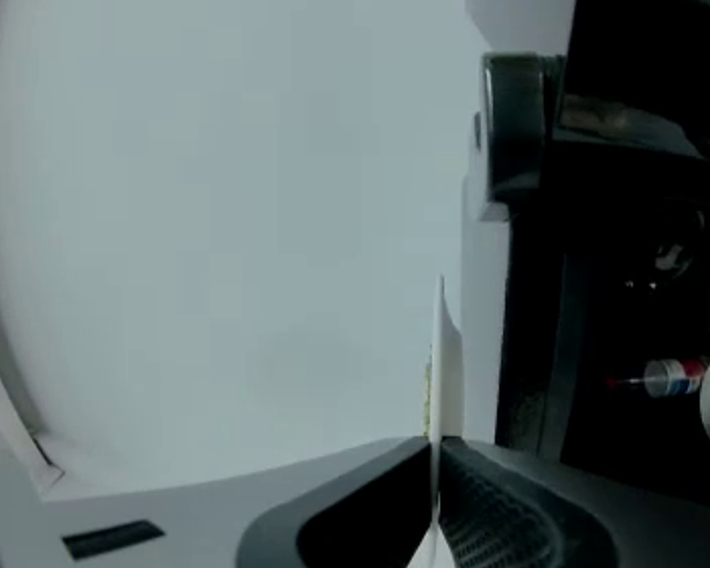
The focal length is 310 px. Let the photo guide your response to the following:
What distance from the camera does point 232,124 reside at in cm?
46.8

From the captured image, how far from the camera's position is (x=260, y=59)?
428 mm

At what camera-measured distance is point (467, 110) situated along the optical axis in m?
0.370

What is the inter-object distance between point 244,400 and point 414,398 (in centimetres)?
34.8

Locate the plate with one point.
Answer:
[441,376]

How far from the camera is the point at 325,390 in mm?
558

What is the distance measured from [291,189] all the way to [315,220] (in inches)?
2.37

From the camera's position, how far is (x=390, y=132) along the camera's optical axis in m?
0.409

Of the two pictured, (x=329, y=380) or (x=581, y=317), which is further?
(x=329, y=380)

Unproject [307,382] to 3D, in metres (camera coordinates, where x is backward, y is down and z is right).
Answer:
(-0.563, 0.179, -0.091)

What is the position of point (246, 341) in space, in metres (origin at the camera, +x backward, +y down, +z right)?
(-0.572, 0.105, -0.202)

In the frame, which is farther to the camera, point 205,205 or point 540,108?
point 205,205

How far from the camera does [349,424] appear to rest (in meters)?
0.570

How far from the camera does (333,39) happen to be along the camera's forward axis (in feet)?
1.286

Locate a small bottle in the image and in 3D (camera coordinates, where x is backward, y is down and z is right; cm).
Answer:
[672, 376], at (-28.2, 14.1, 44.9)

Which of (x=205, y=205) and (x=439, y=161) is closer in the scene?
(x=439, y=161)

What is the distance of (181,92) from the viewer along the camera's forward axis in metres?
0.478

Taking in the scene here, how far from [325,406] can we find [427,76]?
0.577 m

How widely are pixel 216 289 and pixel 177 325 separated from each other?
0.141 metres
